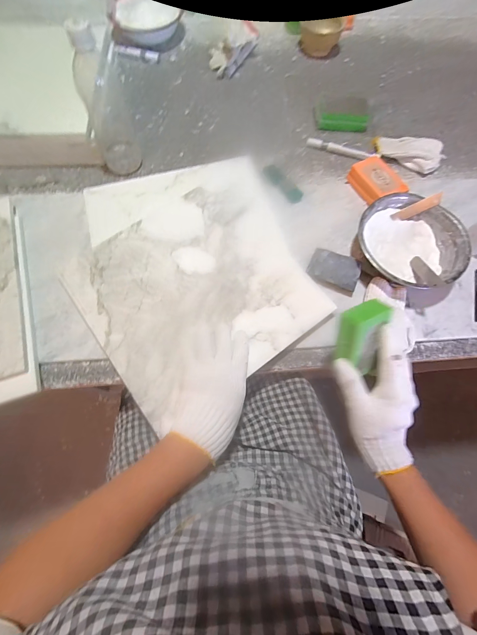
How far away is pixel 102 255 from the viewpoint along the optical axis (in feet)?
1.482

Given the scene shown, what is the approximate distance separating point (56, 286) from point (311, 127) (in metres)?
0.560

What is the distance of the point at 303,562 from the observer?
18.1 centimetres

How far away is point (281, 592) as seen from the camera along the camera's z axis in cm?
16.7

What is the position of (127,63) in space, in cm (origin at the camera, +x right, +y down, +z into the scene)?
(-24.5, -56.2, 65.1)

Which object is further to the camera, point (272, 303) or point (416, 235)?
point (416, 235)

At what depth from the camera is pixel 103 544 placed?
0.262 m

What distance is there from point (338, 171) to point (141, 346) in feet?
1.576

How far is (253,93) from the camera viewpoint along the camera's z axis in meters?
0.630

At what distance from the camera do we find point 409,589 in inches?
6.90

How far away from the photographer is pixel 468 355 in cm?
45.2

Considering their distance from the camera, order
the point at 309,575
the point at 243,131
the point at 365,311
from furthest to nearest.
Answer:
the point at 243,131
the point at 365,311
the point at 309,575

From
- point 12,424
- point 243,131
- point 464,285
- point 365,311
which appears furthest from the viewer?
point 12,424

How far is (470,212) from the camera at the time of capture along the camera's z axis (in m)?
0.529

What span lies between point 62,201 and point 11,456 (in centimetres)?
102.6

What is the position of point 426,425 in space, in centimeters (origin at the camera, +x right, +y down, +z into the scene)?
(70.6, 40.5, 110.6)

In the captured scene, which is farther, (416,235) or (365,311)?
(416,235)

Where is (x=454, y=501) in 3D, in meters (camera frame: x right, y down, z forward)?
(0.775, 0.661, 1.060)

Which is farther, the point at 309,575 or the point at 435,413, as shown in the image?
the point at 435,413

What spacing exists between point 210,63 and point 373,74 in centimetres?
36.6

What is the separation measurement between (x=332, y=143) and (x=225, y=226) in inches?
11.74

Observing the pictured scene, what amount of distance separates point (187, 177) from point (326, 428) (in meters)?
0.468

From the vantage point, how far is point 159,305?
16.84 inches
